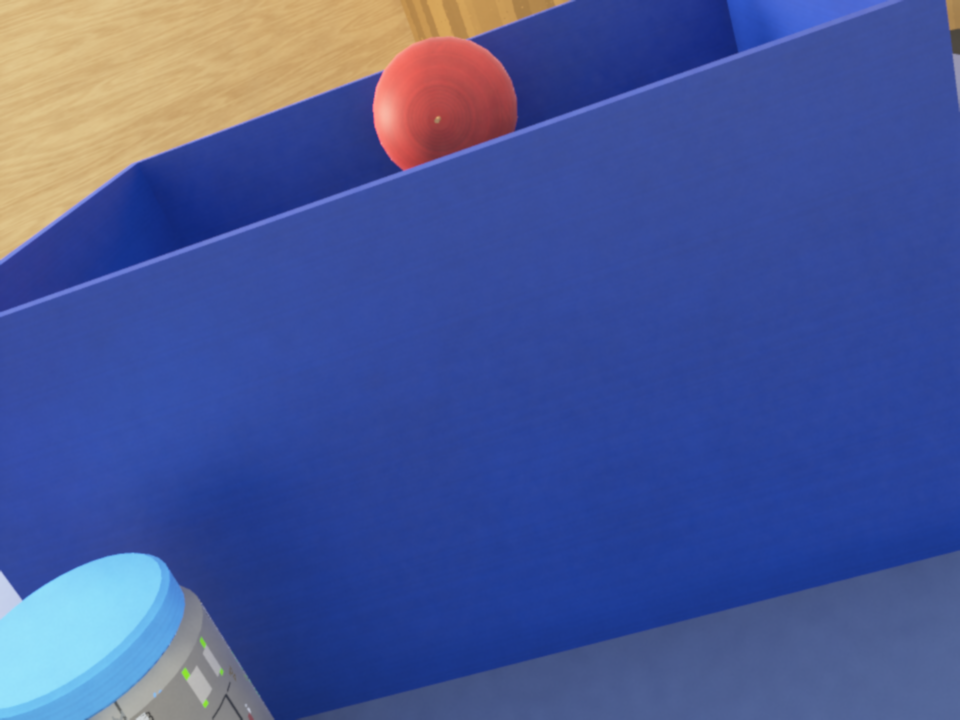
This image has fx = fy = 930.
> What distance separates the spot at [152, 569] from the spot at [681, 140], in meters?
0.231 m
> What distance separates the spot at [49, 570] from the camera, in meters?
0.388 m
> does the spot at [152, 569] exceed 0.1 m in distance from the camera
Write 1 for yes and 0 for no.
1
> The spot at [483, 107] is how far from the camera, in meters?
0.501 m
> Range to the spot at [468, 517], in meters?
0.374 m
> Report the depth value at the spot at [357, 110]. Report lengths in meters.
0.591 m
